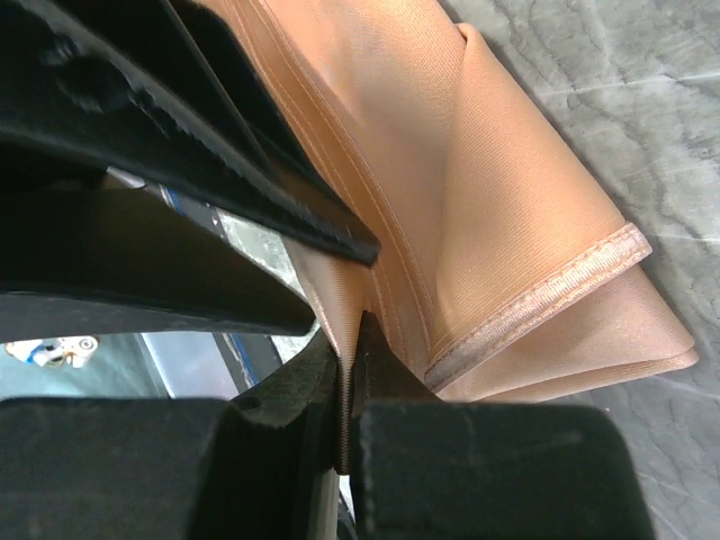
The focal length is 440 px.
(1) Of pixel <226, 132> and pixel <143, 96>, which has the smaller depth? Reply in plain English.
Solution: Pretty sure it's pixel <143, 96>.
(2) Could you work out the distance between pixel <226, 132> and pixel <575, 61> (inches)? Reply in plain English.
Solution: ~3.3 in
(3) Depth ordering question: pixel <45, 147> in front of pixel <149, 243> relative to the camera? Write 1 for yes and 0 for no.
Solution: 1
